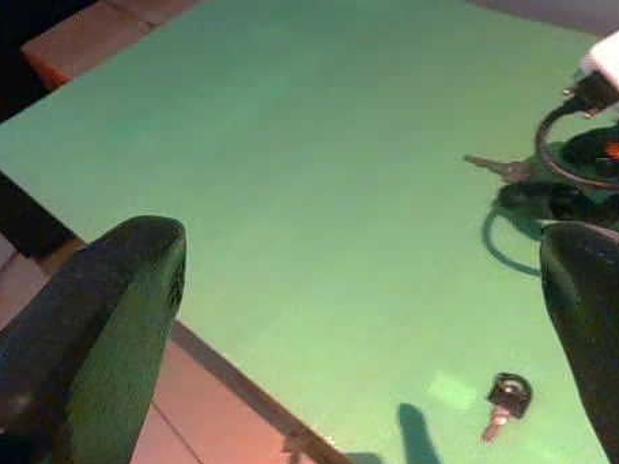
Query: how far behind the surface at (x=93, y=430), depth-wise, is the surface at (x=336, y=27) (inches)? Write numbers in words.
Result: Twenty inches
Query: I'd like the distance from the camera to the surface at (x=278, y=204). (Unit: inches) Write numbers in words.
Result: Seventeen inches
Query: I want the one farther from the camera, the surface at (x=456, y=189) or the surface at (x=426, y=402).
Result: The surface at (x=456, y=189)
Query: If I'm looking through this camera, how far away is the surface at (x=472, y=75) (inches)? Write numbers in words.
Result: Twenty inches
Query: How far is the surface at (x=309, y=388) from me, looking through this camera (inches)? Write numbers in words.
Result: Thirteen inches
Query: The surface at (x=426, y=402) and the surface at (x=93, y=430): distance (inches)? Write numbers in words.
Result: Eleven inches
